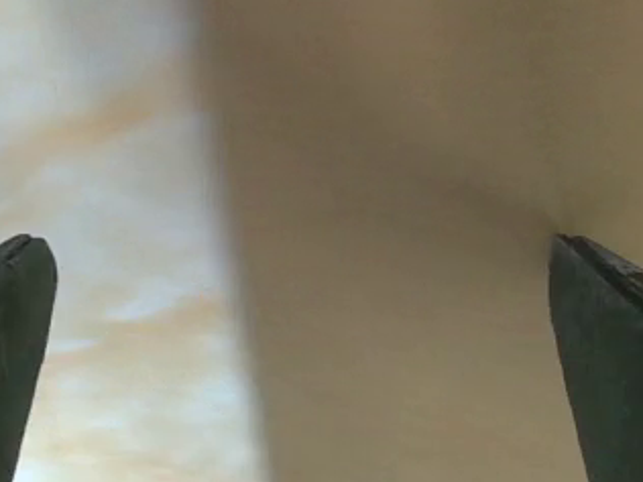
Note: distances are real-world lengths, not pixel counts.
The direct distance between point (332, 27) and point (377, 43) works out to 0.01m.
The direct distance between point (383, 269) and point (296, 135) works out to 0.04m.
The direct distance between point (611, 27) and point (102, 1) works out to 0.10m.
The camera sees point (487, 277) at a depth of 0.20m.
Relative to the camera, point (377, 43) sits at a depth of 0.17m.
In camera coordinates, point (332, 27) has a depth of 0.17m.
